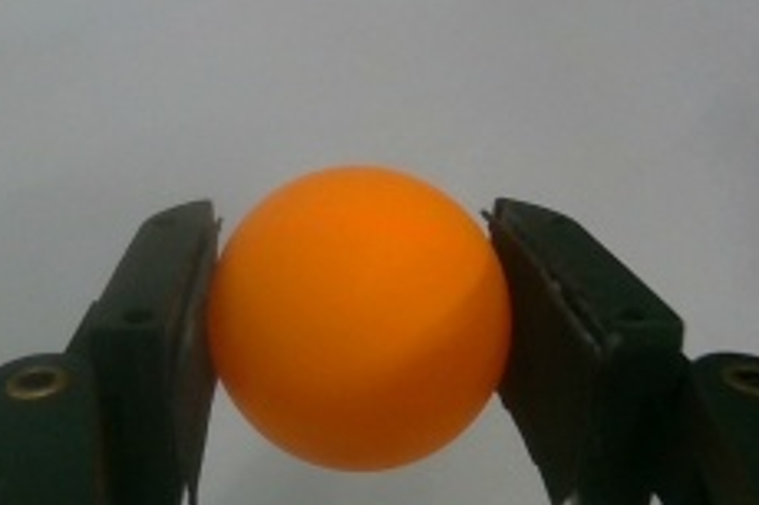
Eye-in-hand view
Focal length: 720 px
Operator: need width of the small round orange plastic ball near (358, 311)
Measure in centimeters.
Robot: Something like 3.4 cm.
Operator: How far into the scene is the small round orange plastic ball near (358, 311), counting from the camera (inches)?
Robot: I'd estimate 2.7 in.
